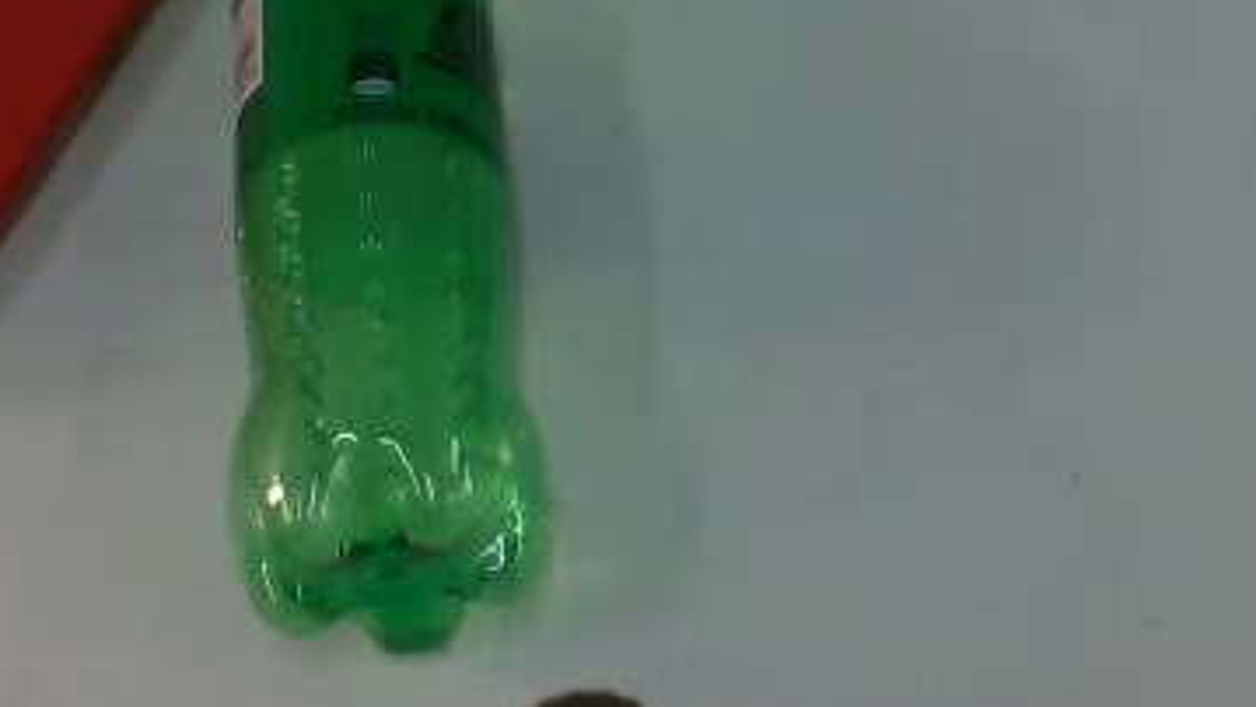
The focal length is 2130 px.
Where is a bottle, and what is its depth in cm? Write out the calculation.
Position in the image: (386, 491)
Endpoints: (239, 211), (509, 211)
Apparent span = 509 - 239 = 270 px
True span ~ 5.7 cm
Distance = focal length * true span / apparent span = 2130 * 5.7 / 270 = 45.0 cm
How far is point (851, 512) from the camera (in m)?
0.455
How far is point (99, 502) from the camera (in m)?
0.462
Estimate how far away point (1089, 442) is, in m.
0.466
